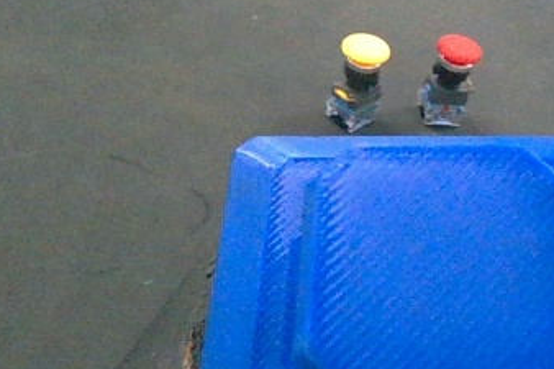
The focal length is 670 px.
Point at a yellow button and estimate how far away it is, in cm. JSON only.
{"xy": [366, 51], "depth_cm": 52.3}
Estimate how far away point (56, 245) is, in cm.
42.4
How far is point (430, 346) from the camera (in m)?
0.064
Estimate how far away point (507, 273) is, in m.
0.068
